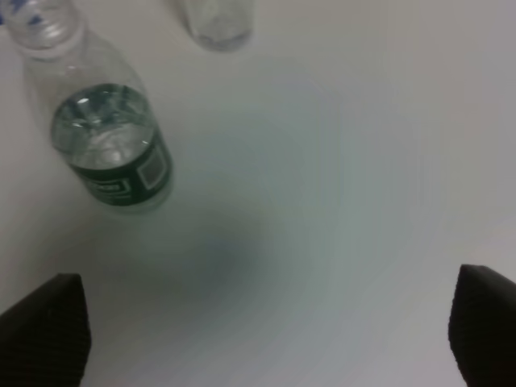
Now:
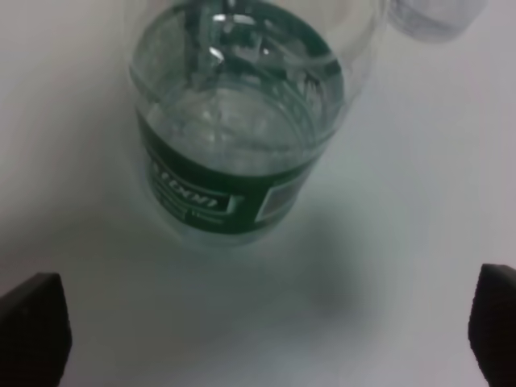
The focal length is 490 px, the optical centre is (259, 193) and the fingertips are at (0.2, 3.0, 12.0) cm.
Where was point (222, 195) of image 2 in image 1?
[117, 181]
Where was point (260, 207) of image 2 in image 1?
[142, 180]
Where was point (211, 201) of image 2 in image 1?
[116, 186]
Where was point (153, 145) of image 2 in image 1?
[81, 173]
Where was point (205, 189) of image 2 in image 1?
[108, 181]
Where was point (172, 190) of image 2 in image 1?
[97, 189]
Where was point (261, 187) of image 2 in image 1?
[133, 169]
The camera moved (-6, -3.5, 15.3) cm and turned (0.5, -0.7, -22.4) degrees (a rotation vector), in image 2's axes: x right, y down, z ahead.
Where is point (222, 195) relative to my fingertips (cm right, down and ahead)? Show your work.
Match in image 1: (117, 181)
Lens distortion: small
With the camera's turn undone = (117, 181) rotated by (-0.5, 0.7, 22.4) degrees = (138, 133)
Parallax in x = 138 - 222 = -84 px
Pixels from centre = 138 - 259 = -121 px
Depth = (focal length * move right - pixels from centre * move ahead) / parallax = (490 * (-6) - (-121) * 15.3) / (-84) = (-2940 - (-1851.3)) / (-84) = -1088.7 / (-84) = 13.0 cm
Right of the camera = (x - centre x) * depth / focal length = (222 - 259) * 13.0 / 490 = -1.0 cm
Down from the camera = (y - centre y) * depth / focal length = (195 - 193) * 13.0 / 490 = 0.1 cm
From the fingertips = (right, down, depth) - fingertips = (-1.0, 0.1, 13.0) - (0.2, 3.0, 12.0) = (-1.2, -2.9, 1.0) cm
Would closing now pinch that exact spot? no
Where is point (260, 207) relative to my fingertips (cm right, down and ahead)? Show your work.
Match in image 1: (142, 180)
Lens distortion: small
With the camera's turn undone = (142, 180) rotated by (-0.5, 0.7, 22.4) degrees = (161, 142)
Parallax in x = 161 - 260 = -99 px
Pixels from centre = 161 - 259 = -98 px
Depth = (focal length * move right - pixels from centre * move ahead) / parallax = (490 * (-6) - (-98) * 15.3) / (-99) = (-2940 - (-1499.4)) / (-99) = -1440.6 / (-99) = 14.6 cm
Right of the camera = (x - centre x) * depth / focal length = (260 - 259) * 14.6 / 490 = 0.0 cm
Down from the camera = (y - centre y) * depth / focal length = (207 - 193) * 14.6 / 490 = 0.4 cm
From the fingertips = (right, down, depth) - fingertips = (0.0, 0.4, 14.6) - (0.2, 3.0, 12.0) = (-0.2, -2.6, 2.6) cm
Would closing now pinch that exact spot? no
